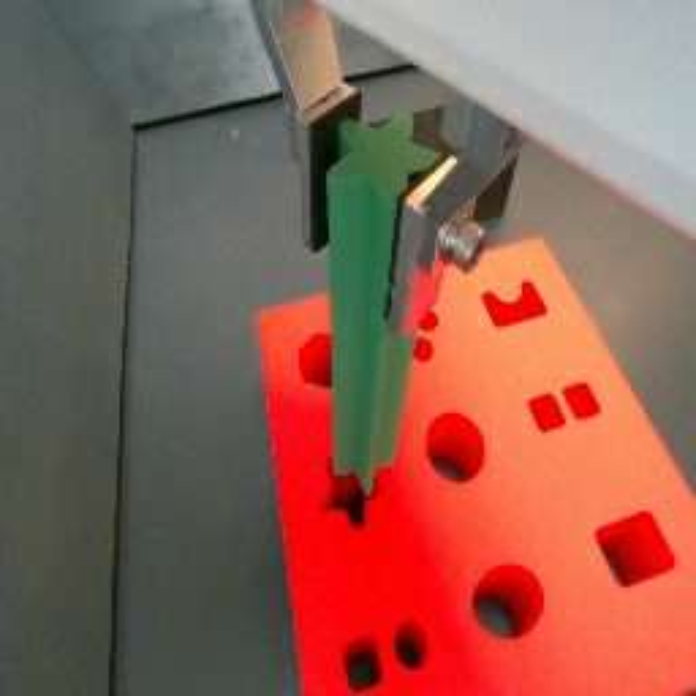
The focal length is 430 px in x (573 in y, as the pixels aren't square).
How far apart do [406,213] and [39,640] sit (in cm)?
25.5

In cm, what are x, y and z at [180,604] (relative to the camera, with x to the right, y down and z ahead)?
(-10.0, 12.0, 26.6)

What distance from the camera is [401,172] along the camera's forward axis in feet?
0.399

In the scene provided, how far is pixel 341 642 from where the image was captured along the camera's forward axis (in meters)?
0.209

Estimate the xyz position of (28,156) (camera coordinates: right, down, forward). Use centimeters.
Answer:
(-26.9, -12.6, 36.4)

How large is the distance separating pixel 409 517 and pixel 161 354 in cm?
23.2

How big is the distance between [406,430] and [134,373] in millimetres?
227

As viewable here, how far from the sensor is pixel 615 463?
247 mm

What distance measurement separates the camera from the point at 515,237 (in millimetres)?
405

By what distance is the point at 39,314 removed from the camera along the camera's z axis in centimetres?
30.7

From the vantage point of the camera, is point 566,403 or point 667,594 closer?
point 667,594

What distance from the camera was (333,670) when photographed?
204mm

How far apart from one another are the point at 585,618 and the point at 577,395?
10.7 centimetres

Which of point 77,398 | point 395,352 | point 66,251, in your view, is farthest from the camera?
point 66,251

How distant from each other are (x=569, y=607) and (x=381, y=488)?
0.345 feet

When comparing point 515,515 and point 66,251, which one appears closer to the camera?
point 515,515

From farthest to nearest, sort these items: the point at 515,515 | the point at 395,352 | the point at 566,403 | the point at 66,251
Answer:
1. the point at 66,251
2. the point at 566,403
3. the point at 515,515
4. the point at 395,352

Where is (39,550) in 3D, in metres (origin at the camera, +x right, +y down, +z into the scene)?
(-0.173, 0.086, 0.242)

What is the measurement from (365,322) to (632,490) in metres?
0.191

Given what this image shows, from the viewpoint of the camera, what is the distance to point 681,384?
32.6 cm

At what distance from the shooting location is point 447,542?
0.754 ft

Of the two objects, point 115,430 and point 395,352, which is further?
point 115,430

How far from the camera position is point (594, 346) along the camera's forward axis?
0.284 metres
